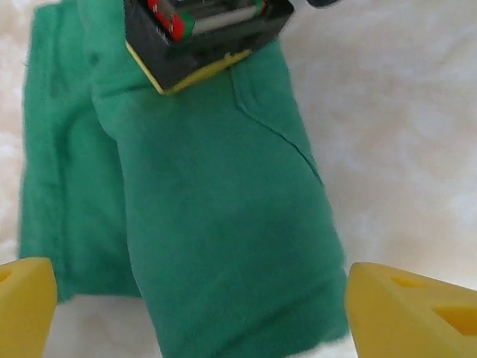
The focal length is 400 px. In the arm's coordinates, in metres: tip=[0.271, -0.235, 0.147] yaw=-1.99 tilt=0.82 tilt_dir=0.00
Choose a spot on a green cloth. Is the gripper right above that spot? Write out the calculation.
Green cloth: pixel (181, 202)
Where the gripper would land: (273, 267)
Gap right in the image ~ -0.038 m
Gap up in the image ~ 0.027 m
Image right, in the arm's axes = (cos(yaw), sin(yaw)) = (cos(-1.99), sin(-1.99)) = (-0.407, -0.913)
Image up, in the arm's axes = (-sin(yaw), cos(yaw)) = (0.913, -0.407)
Move = gap right * image right + gap up * image up = -0.038 * (-0.407, -0.913) + 0.027 * (0.913, -0.407) = (0.040, 0.024) m
New position = tip + move = (0.271, -0.235) + (0.040, 0.024) = (0.311, -0.211) m
Length of the move = sqrt(0.040**2 + 0.024**2) = 0.047 m
Lined up (within 0.02 m)? 0.047 >= 0.02, so no
